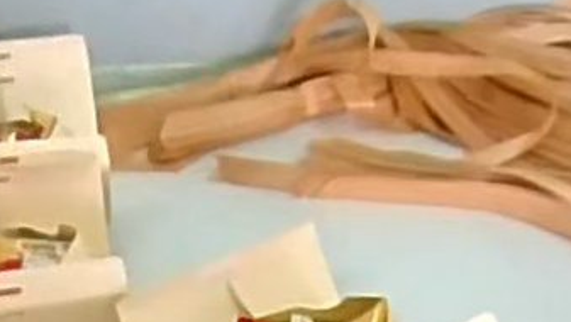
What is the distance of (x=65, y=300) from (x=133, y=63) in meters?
0.335

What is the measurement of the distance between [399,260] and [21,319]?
0.805 ft

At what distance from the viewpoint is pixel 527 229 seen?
2.425ft

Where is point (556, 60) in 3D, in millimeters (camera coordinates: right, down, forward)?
(208, -77, 929)

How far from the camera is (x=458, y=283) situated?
703 millimetres

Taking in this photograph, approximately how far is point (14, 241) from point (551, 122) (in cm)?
38.2

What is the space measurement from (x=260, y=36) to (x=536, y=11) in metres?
0.229

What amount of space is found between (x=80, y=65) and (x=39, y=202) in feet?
0.529

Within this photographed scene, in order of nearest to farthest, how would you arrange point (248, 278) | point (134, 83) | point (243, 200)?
point (248, 278), point (243, 200), point (134, 83)

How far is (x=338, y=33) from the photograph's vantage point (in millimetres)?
879

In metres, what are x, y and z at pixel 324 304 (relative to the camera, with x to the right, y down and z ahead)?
(0.021, 0.076, 0.628)

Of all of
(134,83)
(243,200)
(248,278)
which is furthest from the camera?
(134,83)

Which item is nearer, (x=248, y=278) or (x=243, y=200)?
(x=248, y=278)

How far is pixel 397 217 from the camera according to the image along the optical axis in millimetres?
756

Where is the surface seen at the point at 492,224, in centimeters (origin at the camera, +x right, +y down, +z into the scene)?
(12.8, 4.0, 74.5)

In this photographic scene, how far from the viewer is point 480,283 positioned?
2.304 feet

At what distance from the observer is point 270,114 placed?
0.856 m

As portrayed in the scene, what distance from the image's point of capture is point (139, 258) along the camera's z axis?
2.403 ft

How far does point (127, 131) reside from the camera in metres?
0.831

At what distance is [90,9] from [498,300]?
371 millimetres

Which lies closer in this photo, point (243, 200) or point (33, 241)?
point (33, 241)

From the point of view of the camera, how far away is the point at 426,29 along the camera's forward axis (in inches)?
36.96
